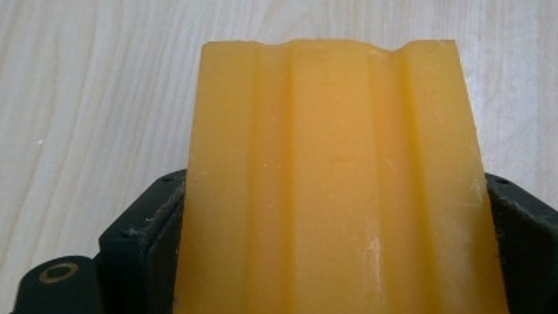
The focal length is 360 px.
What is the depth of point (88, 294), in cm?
5.8
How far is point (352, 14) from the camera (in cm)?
20.3
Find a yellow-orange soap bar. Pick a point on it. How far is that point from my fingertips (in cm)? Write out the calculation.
Where the fingertips would meet: at (330, 188), depth ≈ 11.2 cm
Yellow-orange soap bar: at (339, 268), depth ≈ 7.5 cm
Ahead = object depth − fingertip depth = 7.5 − 11.2 = -3.7 cm
Right of the fingertips ≈ -0.1 cm
Down from the fingertips ≈ 1.5 cm
Distance = √(ahead² + right² + down²) = √((-3.7)² + (-0.1)² + 1.5²) = 4.0 cm
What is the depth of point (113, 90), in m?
0.200
